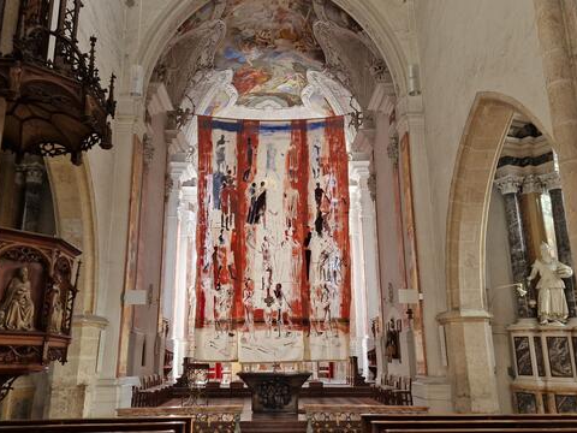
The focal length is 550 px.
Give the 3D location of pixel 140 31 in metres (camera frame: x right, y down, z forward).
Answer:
(-2.95, -3.67, 10.90)

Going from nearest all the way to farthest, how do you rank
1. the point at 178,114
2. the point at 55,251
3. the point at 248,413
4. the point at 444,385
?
the point at 55,251, the point at 444,385, the point at 248,413, the point at 178,114

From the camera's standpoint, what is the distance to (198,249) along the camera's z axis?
49.7ft

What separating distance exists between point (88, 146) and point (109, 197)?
391 centimetres

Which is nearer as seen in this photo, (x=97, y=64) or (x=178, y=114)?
(x=97, y=64)

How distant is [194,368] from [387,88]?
348 inches

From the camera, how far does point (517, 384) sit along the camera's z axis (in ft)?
34.6

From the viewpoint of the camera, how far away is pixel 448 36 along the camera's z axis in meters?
9.05

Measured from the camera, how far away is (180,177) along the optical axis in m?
18.4

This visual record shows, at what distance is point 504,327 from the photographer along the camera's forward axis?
36.4 feet

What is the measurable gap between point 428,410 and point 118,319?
17.6 feet

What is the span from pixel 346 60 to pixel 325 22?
129cm

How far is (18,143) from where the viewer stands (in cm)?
614

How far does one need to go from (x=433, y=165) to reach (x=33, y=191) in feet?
23.5

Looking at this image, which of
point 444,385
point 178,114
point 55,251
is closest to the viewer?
point 55,251

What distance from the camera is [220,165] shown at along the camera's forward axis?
1604 centimetres

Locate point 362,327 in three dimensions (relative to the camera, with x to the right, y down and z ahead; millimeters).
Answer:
(2563, 3864, 19300)

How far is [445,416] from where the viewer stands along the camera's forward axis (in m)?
5.87

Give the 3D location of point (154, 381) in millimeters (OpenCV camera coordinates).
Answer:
(-3193, 3933, 13071)

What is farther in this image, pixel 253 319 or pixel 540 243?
pixel 253 319

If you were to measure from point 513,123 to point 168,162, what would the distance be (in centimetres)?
868

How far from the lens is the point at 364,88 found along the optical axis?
47.0 feet

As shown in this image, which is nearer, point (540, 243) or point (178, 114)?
point (540, 243)
